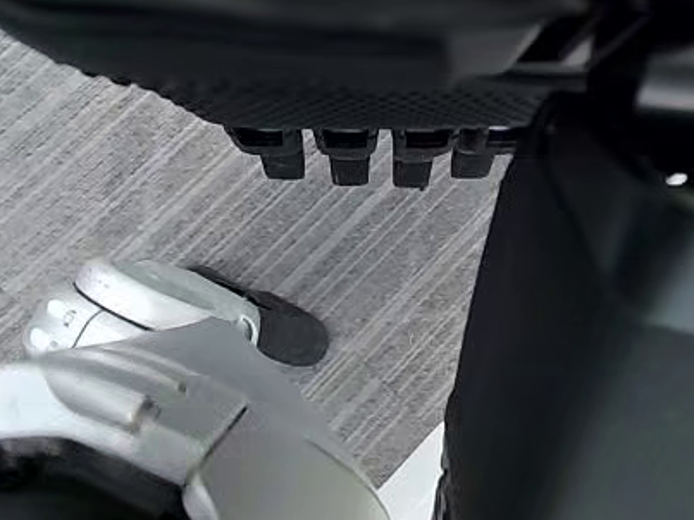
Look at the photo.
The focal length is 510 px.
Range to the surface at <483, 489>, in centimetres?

around 6.8 cm

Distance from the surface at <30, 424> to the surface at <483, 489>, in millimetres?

around 89 mm

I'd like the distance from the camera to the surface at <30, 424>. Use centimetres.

around 10.5 cm

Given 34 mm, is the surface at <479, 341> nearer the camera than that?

no

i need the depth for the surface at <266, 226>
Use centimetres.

around 63.5 cm

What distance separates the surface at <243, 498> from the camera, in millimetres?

around 95 mm

